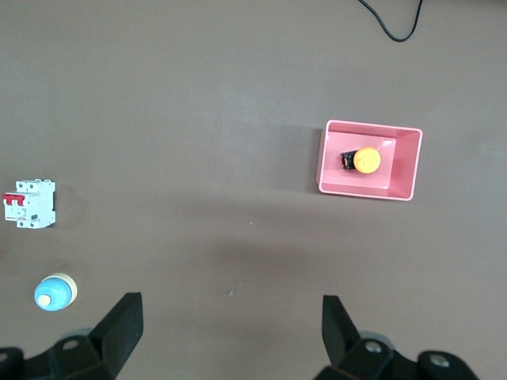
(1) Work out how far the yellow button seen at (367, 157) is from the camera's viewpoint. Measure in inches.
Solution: 17.6 in
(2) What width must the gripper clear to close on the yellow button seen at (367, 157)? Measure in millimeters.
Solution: 39 mm
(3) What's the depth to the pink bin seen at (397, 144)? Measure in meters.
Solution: 0.518 m
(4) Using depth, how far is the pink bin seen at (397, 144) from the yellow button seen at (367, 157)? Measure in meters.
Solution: 0.110 m
